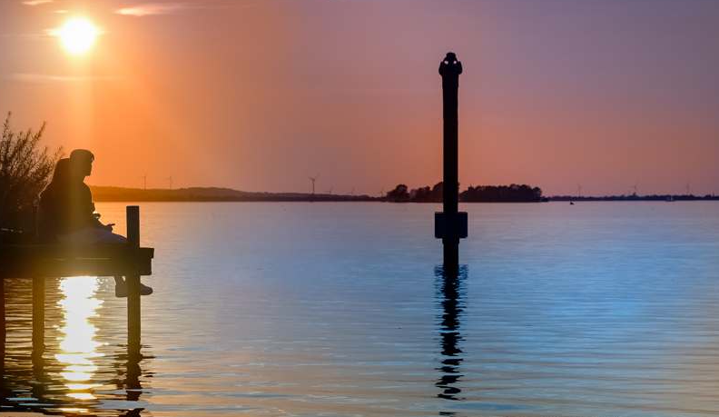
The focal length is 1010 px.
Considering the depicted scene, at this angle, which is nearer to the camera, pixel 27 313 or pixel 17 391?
pixel 17 391

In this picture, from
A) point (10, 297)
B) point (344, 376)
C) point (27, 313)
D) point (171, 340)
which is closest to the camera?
point (344, 376)

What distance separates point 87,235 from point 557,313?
13568 millimetres

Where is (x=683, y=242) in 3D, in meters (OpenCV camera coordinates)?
(25.19, 2.61, 79.56)

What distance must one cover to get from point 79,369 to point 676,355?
10.6m

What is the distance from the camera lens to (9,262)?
17.4m

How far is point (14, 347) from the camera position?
18.8 metres

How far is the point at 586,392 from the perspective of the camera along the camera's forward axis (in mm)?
14731

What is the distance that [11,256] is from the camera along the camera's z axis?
57.0 feet

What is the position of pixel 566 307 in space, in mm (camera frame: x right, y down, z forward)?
(5749, 2755, 28379)

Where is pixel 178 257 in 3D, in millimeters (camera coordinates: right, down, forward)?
(-10084, 2732, 55964)

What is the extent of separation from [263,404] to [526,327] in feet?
36.5

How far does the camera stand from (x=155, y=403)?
13.4 meters

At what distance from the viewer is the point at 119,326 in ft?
73.2

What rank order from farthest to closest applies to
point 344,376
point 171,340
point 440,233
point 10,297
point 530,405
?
point 440,233, point 10,297, point 171,340, point 344,376, point 530,405

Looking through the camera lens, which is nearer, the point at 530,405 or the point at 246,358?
the point at 530,405

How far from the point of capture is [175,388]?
14.6 m

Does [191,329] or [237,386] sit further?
[191,329]

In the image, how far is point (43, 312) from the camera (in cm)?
1802

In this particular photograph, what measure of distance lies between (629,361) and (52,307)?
16.0 m

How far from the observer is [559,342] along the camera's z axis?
20408mm

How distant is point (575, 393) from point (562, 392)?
18 centimetres

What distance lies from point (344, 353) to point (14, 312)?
11.0m
